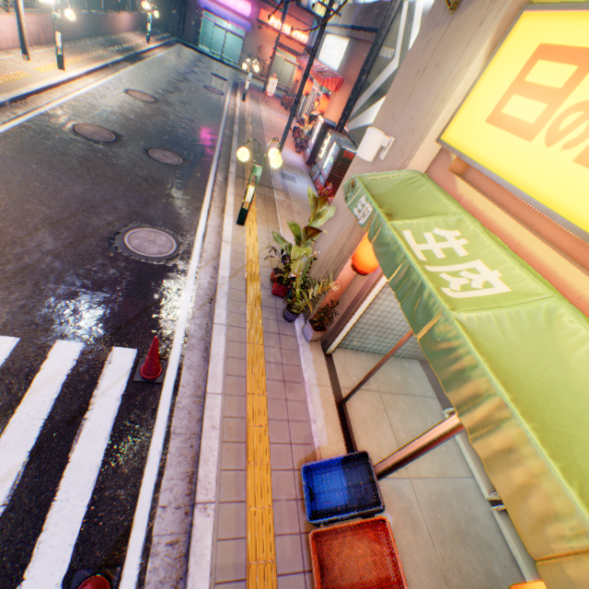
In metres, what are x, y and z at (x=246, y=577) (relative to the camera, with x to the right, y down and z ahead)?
(-0.51, 2.99, 3.11)

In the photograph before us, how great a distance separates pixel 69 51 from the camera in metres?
13.4

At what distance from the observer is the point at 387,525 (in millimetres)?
3281

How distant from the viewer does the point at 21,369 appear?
388cm

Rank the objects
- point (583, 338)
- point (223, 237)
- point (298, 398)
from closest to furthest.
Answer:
point (583, 338) → point (298, 398) → point (223, 237)

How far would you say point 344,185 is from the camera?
159 inches

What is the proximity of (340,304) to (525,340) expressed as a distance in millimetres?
3697

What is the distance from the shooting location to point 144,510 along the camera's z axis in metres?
3.35

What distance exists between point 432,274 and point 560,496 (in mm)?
1644

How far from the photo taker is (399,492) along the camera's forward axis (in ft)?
14.5

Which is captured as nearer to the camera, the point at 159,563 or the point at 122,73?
the point at 159,563

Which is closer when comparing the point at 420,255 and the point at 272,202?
the point at 420,255

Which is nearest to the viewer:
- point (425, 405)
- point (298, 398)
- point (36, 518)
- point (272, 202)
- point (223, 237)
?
point (36, 518)

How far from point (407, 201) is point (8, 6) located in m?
15.6

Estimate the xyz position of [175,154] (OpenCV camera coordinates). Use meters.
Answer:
(-4.21, -4.96, 10.40)

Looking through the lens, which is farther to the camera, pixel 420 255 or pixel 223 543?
pixel 223 543

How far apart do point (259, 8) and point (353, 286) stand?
3674 cm

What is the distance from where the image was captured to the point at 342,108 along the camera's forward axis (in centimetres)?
1410

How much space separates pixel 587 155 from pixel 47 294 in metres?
6.81

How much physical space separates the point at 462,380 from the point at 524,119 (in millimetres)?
2619

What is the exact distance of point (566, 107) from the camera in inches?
96.9

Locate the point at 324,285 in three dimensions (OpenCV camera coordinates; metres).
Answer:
(0.55, -0.16, 5.39)

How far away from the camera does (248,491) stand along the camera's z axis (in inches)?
145
